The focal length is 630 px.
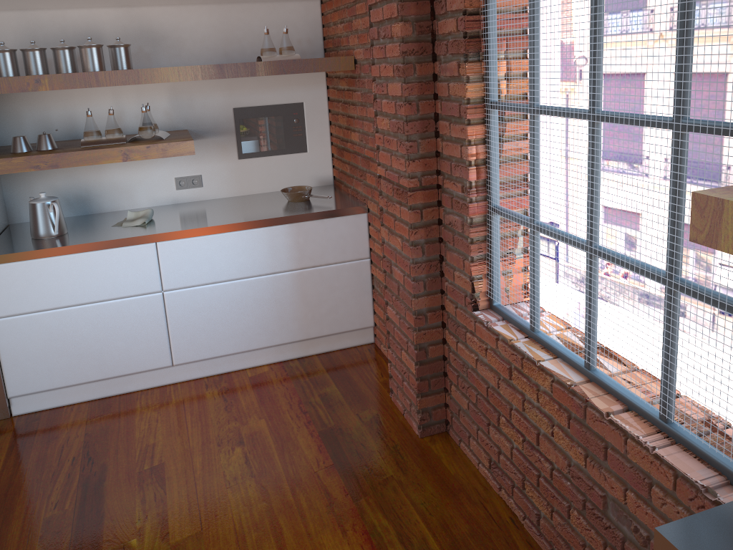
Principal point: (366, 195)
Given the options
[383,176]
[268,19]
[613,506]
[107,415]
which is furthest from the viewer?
[268,19]

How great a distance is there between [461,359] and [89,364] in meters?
1.97

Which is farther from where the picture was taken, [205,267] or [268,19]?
[268,19]

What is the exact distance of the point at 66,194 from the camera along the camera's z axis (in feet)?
12.4

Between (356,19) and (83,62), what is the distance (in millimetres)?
1432

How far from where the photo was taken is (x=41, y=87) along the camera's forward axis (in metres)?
3.05

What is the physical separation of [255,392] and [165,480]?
2.42 ft

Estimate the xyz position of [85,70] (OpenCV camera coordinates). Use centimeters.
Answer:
(-144, -64, 323)

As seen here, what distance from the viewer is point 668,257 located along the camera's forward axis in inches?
60.3

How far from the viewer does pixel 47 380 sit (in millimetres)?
3255

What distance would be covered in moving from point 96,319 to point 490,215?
2.15 m

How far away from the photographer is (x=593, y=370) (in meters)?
1.94

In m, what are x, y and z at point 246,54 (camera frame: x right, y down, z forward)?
(-0.75, -0.89, 3.96)

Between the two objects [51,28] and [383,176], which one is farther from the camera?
[51,28]

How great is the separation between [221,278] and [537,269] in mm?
1887

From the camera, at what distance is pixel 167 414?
10.5ft

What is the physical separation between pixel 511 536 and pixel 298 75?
9.43 ft

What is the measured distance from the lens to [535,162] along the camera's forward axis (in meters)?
2.03

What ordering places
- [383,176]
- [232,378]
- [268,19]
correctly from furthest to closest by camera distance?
[268,19] → [232,378] → [383,176]

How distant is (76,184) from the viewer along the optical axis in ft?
12.4

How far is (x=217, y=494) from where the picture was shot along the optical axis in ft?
8.42

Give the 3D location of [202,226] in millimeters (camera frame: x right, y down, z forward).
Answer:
(-881, 166, 3379)

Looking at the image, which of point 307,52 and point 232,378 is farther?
point 307,52
